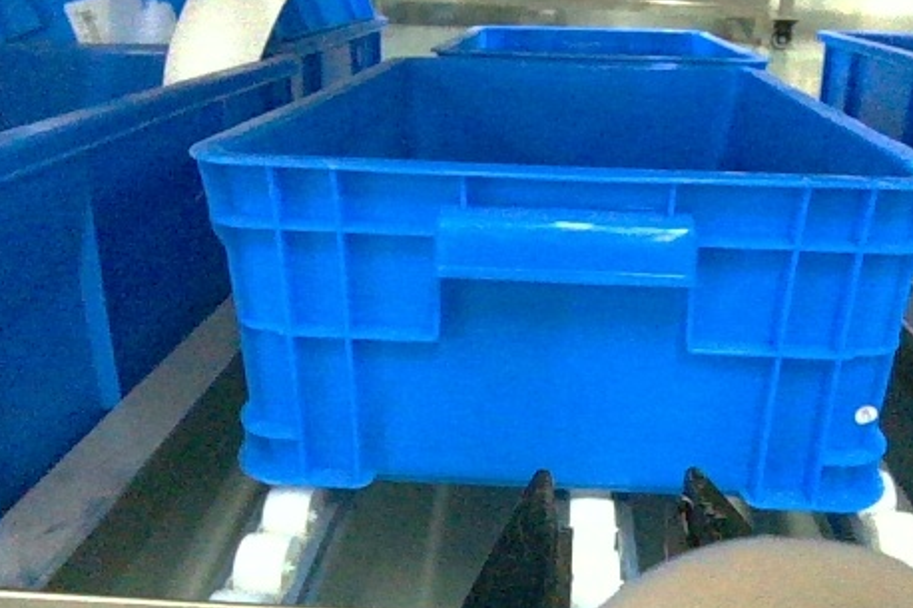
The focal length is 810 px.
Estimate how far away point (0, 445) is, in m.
0.354
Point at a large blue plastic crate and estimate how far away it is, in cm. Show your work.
Location: (610, 276)
Opposite edges: (230, 262), (907, 295)
Size in pixels = sqrt((907 - 230)^2 + (295 - 262)^2) = 678 px
Actual size: about 28.4 cm
Depth = focal length * actual size / size in pixels = 810 * 28.4 / 678 = 33.9 cm
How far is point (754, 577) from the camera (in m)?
0.074
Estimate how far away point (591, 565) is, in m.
0.352
